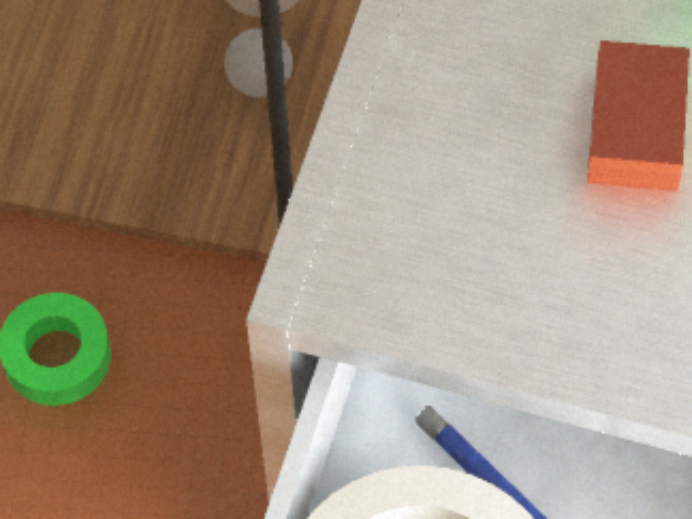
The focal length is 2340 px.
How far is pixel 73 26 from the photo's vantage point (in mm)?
1401

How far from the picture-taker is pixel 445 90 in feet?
3.189

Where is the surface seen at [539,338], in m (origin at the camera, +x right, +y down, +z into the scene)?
(0.075, 0.031, 0.917)

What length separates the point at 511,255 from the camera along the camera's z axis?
0.935 metres

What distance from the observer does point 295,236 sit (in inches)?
37.02

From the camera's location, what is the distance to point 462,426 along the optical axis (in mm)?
988

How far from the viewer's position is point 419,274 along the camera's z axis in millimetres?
931

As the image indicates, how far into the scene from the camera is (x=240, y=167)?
1352 millimetres

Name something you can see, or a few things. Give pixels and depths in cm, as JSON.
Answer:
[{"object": "block", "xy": [639, 116], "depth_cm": 94.0}]

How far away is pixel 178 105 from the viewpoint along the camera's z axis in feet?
4.505
